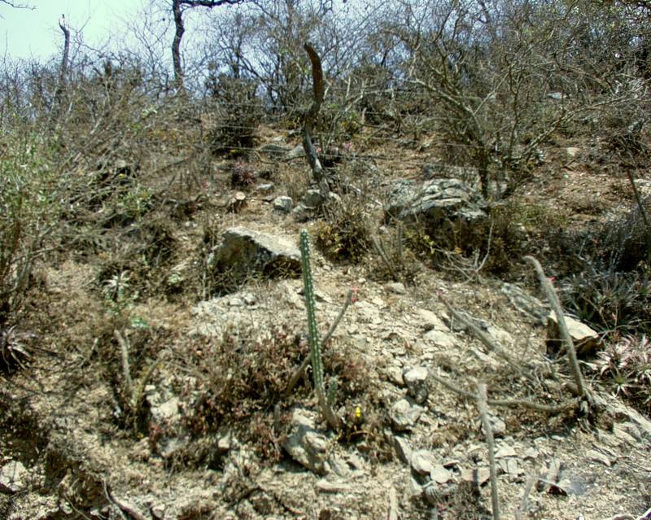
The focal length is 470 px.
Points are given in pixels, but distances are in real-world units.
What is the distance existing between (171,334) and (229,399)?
0.85m

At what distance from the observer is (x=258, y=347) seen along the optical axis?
116 inches

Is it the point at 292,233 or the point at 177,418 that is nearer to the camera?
the point at 177,418

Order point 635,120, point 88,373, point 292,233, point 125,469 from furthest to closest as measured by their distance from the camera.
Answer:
point 635,120, point 292,233, point 88,373, point 125,469

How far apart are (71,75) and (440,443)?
5301mm

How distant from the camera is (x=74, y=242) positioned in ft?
14.0

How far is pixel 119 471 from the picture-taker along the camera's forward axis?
8.80 ft

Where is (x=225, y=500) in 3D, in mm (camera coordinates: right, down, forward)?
(-530, 1277, 2500)

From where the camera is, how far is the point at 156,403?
2898 mm

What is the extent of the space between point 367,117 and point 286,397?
19.8 feet

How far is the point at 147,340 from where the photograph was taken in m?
3.33

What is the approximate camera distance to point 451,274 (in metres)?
4.15

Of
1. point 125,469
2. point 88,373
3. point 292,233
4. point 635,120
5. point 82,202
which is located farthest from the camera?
point 635,120

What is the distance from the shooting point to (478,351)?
3189 millimetres

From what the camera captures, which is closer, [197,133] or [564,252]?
[564,252]

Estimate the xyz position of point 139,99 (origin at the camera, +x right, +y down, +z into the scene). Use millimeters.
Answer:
(-1897, -1635, 4793)

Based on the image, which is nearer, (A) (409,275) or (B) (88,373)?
(B) (88,373)

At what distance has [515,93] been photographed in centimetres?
485

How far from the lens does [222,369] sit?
9.38 feet

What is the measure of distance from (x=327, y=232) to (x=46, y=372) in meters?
2.46

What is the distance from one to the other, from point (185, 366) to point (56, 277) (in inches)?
69.4

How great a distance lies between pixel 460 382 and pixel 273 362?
1.16 m

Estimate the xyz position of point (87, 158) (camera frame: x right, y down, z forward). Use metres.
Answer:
(-1.92, -0.82, 3.79)
